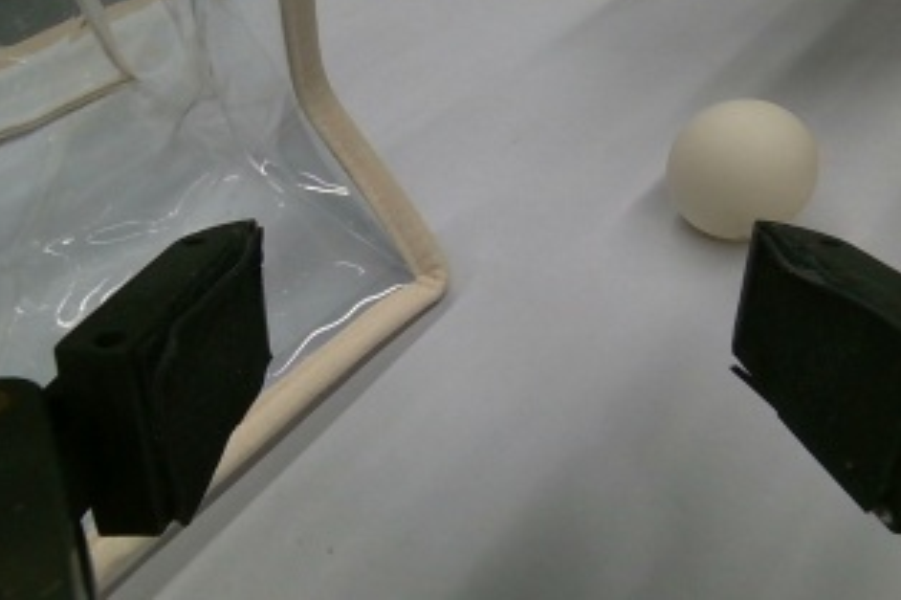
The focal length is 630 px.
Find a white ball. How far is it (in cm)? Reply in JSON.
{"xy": [744, 150], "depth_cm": 16.6}
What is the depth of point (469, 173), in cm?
22.8
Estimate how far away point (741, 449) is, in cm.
14.3
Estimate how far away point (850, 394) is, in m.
0.076
